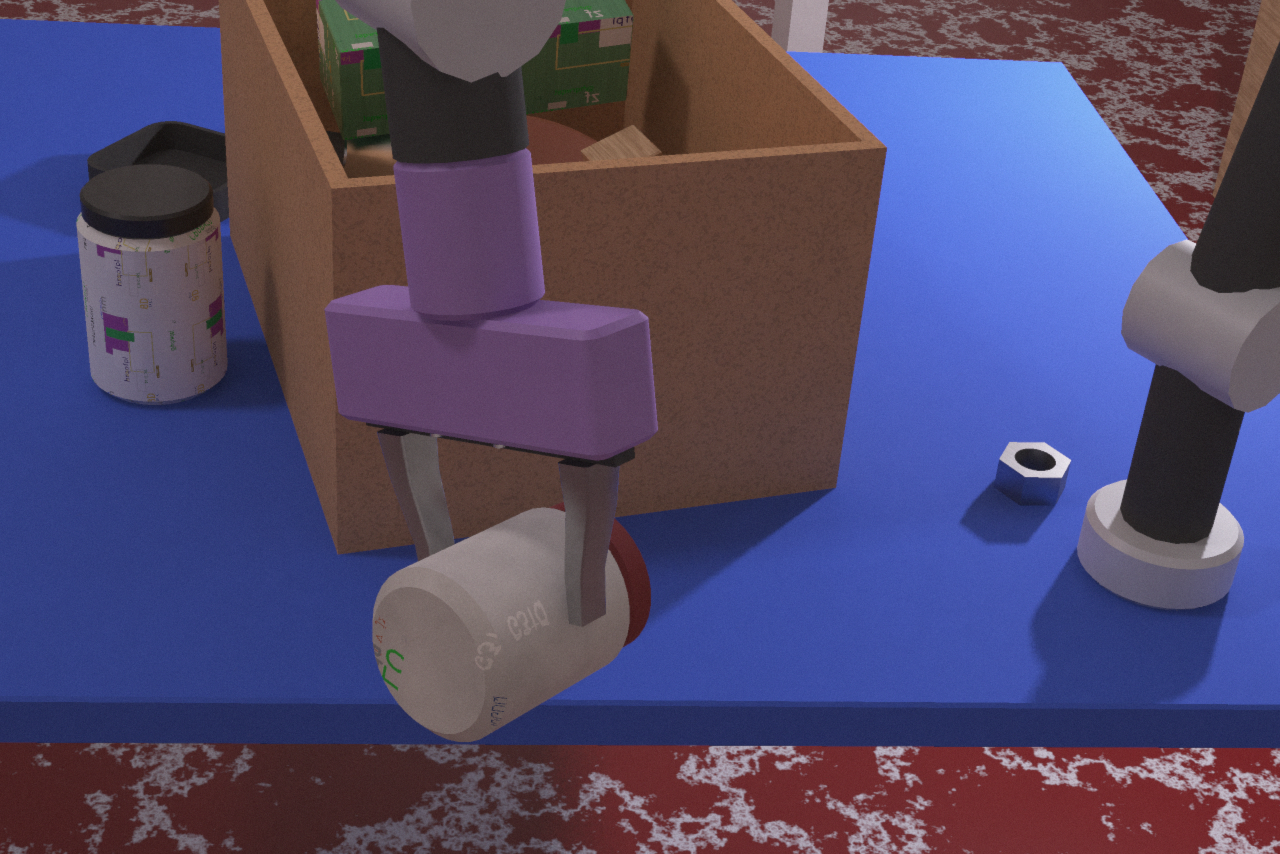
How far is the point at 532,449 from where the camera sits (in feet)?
2.33

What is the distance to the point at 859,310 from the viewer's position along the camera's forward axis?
1064 millimetres

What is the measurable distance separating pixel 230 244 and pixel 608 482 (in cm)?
70.1

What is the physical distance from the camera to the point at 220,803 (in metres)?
1.82

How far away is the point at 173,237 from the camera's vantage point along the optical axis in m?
1.10

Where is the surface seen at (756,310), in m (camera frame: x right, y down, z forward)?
(0.064, -0.064, 1.041)

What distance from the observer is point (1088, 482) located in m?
1.15

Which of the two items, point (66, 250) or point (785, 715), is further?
point (66, 250)

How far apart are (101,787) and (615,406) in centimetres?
129.5

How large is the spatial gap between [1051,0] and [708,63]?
9.927ft

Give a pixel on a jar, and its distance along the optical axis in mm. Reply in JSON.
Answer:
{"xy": [500, 625], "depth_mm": 713}

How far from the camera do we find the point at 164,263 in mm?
1099

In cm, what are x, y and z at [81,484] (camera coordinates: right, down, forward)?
(-31.9, 3.3, 107.6)

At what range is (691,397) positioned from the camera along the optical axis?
3.472 ft

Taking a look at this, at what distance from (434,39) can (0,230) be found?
2.534ft

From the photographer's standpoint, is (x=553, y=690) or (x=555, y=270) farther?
(x=555, y=270)

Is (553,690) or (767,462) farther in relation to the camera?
(767,462)

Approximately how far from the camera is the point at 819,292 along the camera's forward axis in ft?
3.44
